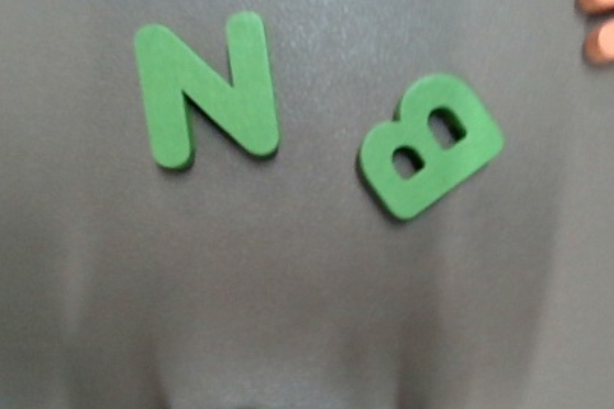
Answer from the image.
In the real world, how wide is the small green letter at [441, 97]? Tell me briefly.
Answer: Around 2.2 centimetres, I'd say.
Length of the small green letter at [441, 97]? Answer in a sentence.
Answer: It's about 3.2 centimetres long.
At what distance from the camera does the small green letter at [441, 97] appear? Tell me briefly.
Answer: Depth: 13.4 centimetres.
